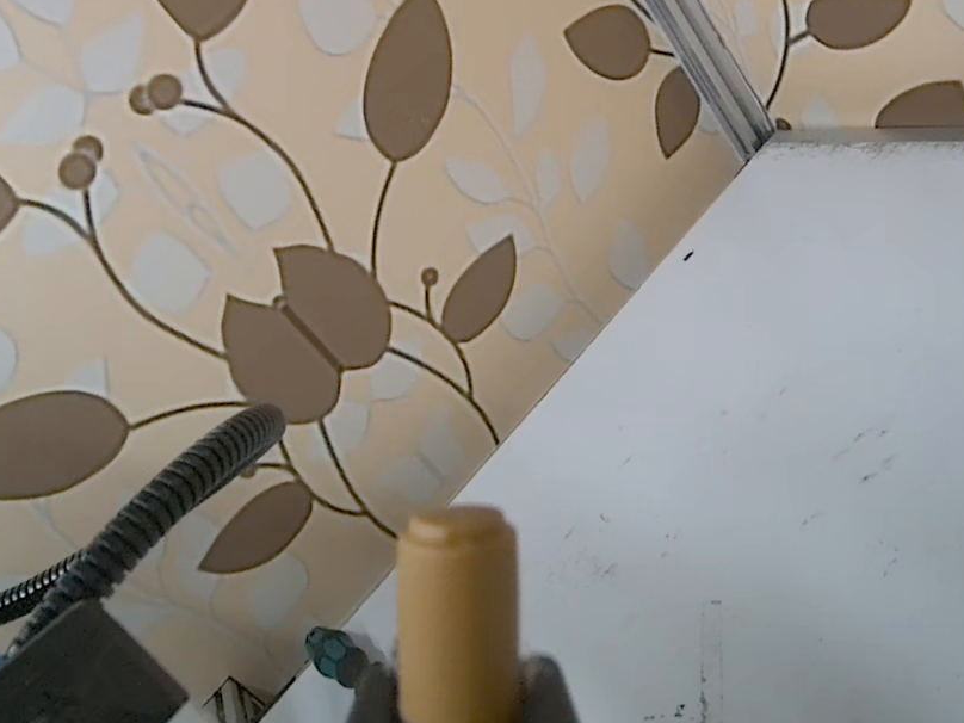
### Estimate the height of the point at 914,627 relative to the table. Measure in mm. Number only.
0

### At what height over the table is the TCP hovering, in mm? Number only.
319

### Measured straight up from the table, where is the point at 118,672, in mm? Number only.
332

